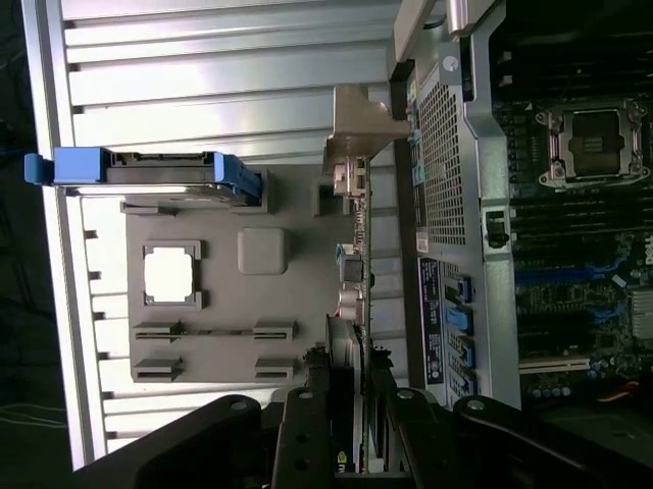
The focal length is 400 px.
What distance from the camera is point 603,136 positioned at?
35.8 cm

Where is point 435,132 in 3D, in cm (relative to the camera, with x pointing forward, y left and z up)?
(28.6, -7.8, 8.3)

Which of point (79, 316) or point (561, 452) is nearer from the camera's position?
point (561, 452)

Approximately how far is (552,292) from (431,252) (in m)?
0.137

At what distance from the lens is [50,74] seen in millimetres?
382

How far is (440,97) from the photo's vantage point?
268 mm

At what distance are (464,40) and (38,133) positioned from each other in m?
0.387

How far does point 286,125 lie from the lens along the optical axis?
0.382 metres

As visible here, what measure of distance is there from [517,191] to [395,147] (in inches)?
4.65

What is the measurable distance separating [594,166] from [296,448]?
39.1cm

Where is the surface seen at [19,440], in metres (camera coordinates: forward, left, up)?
(1.262, 0.970, -0.608)

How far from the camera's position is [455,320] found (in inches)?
10.01

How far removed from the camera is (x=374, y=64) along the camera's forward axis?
0.377 m

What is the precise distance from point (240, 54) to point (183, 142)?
99mm

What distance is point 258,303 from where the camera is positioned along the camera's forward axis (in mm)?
384

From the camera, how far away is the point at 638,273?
36.7cm

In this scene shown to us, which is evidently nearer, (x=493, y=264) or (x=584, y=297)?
(x=493, y=264)

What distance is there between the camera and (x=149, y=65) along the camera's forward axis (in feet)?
1.247

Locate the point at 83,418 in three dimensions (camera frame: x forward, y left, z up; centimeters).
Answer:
(39.6, 24.2, -16.9)

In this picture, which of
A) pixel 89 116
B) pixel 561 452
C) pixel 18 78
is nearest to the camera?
pixel 561 452

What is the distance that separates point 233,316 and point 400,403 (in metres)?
0.300

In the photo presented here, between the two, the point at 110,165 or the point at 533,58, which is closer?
the point at 110,165

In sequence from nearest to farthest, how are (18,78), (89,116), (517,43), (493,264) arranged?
(493,264)
(517,43)
(89,116)
(18,78)
